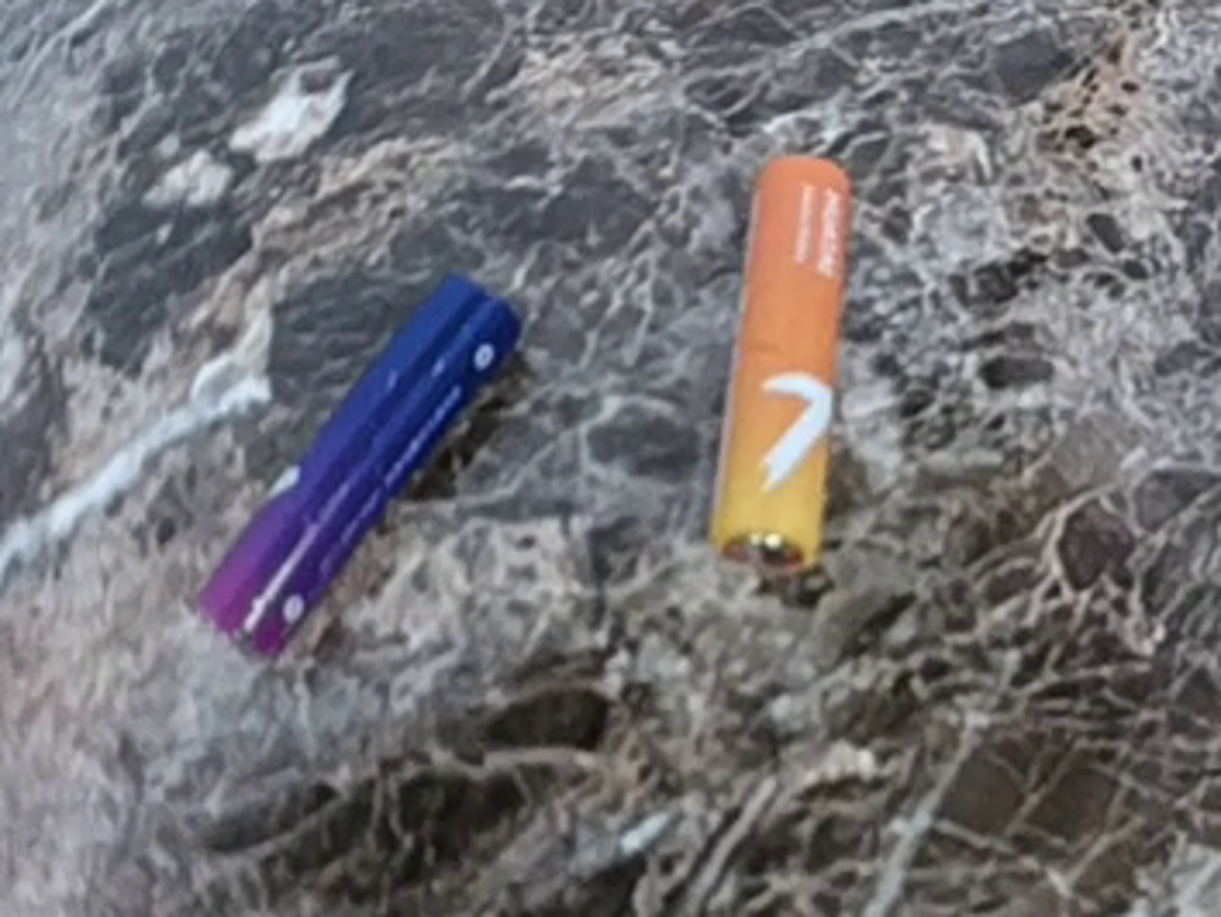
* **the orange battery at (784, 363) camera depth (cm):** 11.3
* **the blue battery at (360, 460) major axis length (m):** 0.042
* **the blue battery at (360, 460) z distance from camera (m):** 0.109
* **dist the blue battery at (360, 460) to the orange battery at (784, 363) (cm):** 4.2
